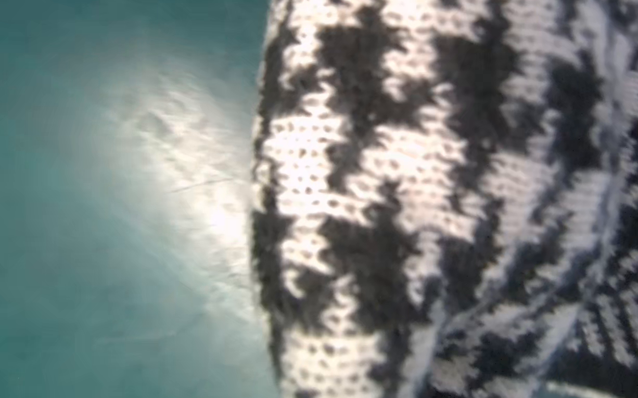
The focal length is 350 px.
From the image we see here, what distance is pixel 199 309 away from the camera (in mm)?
158

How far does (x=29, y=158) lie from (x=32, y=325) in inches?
2.67

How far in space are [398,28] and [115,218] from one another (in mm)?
144

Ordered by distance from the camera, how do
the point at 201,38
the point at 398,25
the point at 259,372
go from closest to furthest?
1. the point at 398,25
2. the point at 201,38
3. the point at 259,372

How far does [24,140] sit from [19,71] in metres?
0.026

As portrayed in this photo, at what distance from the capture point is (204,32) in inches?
5.36

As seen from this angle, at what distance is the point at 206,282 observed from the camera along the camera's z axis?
155mm

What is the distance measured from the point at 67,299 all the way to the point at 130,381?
0.139ft

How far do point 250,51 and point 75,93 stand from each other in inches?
2.84

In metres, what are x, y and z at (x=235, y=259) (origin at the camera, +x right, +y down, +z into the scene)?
(-0.033, 0.022, 0.151)

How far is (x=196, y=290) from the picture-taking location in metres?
0.156

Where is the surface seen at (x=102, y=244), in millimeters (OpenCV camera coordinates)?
(-88, 16, 159)

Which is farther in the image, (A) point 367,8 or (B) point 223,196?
(B) point 223,196

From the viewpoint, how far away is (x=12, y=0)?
0.473 feet

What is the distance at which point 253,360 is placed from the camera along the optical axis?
158mm

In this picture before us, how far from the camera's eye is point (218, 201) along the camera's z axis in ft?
0.485

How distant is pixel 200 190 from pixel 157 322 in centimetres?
5.6

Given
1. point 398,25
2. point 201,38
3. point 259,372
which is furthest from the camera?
point 259,372

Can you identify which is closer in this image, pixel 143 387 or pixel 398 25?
pixel 398 25

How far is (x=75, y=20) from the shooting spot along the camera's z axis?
0.465 feet

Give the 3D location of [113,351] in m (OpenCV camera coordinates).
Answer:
(-0.086, 0.059, 0.168)

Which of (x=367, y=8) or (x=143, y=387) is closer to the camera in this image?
(x=367, y=8)

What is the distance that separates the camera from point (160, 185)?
0.492 feet
